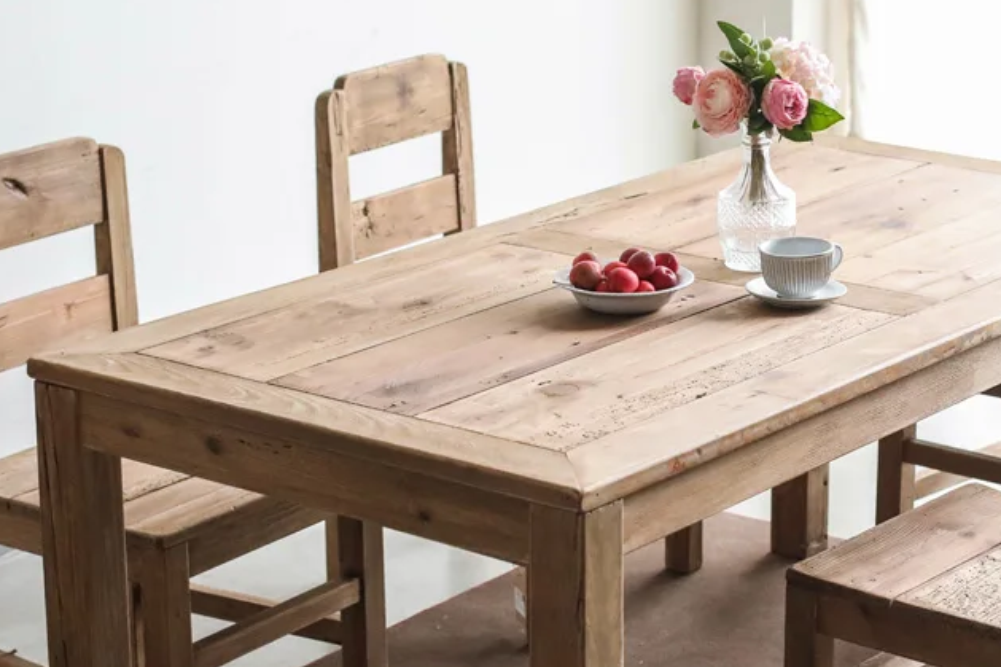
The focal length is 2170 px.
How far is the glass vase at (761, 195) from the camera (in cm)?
330.1
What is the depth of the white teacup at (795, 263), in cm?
306.6
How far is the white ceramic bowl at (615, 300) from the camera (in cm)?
303.3
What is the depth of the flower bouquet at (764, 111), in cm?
325.4
